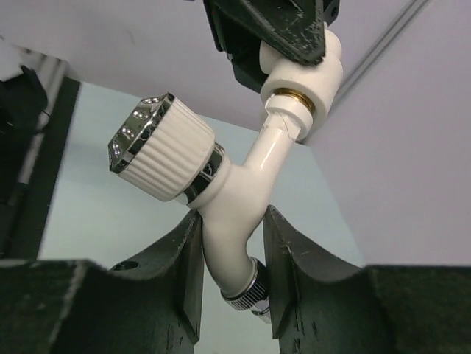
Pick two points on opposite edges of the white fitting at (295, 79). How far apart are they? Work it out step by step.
Actual size ≈ 3.9 cm
Edge pixels: (265, 80), (342, 78)
Apparent size = sqrt((342 - 265)^2 + (80 - 78)^2) = 77 px
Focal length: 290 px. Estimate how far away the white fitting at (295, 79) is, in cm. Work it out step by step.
Distance from the camera = focal length * actual size / apparent size = 290 * 3.9 / 77 = 14.7 cm
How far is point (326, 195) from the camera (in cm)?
83.7
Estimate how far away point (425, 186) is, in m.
0.633
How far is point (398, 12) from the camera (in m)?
0.736
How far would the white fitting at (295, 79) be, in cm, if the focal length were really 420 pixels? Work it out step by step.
Distance from the camera = focal length * actual size / apparent size = 420 * 3.9 / 77 = 21.3 cm
